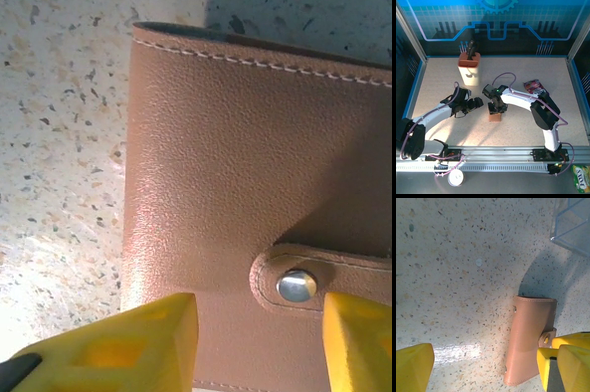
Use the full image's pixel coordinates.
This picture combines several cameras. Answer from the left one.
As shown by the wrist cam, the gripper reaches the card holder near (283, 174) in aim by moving up.
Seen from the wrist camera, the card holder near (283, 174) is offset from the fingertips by 0.2 inches to the right.
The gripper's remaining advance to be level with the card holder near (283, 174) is 0.4 inches.
